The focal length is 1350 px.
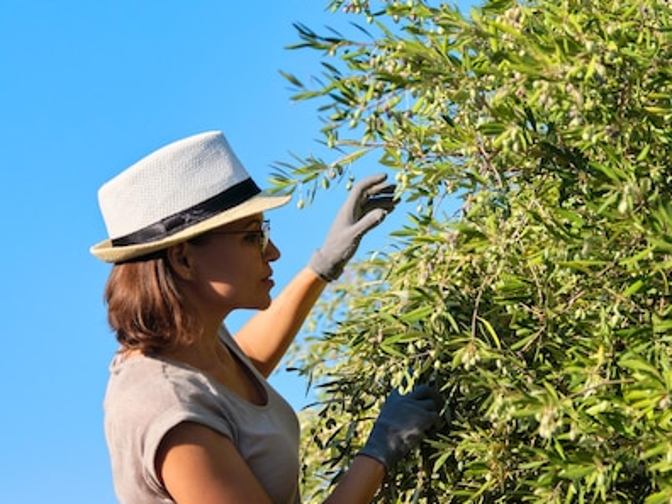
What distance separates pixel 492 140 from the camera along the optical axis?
9.76 ft

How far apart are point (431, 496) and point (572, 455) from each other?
2.58 feet

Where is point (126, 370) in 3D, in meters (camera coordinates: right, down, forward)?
(-0.53, 0.30, 3.42)

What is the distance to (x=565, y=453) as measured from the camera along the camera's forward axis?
3144mm

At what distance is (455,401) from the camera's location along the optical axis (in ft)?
11.6

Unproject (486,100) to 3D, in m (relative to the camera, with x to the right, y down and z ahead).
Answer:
(0.34, -0.34, 3.07)

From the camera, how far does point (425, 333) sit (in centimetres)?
327

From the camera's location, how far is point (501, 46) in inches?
122

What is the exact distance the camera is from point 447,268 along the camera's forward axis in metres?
3.44

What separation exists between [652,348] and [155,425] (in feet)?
3.83

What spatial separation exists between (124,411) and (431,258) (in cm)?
84

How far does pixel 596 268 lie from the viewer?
3164mm

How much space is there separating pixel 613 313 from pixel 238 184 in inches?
42.1

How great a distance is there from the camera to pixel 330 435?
13.5ft

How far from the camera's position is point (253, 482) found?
3213 mm

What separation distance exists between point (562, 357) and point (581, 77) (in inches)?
31.5

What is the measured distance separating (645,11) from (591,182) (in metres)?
0.55

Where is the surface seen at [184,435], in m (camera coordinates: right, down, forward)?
(-0.36, 0.43, 3.18)
